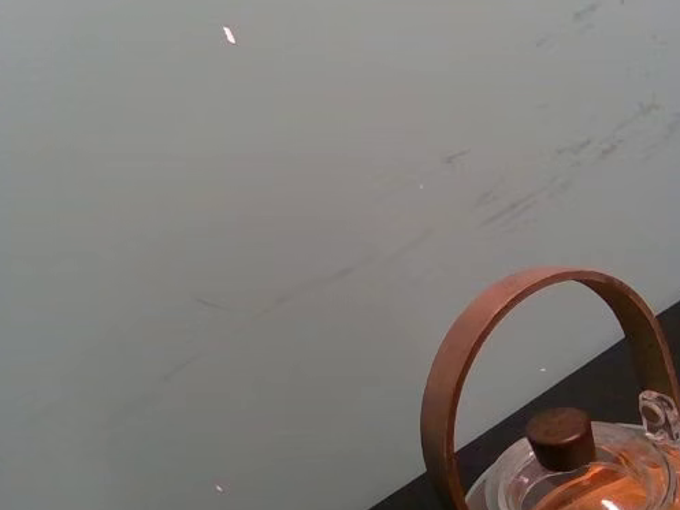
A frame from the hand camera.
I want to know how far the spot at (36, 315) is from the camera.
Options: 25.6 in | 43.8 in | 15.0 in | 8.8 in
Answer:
15.0 in
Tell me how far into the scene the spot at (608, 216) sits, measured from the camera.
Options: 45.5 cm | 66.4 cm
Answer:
45.5 cm
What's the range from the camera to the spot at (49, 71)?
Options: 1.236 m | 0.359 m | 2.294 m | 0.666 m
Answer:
0.359 m
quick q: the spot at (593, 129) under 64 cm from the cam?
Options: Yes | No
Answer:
Yes
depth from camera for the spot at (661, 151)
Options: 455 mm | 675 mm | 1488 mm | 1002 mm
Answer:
455 mm
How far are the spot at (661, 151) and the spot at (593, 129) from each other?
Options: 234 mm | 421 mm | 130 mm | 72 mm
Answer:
72 mm
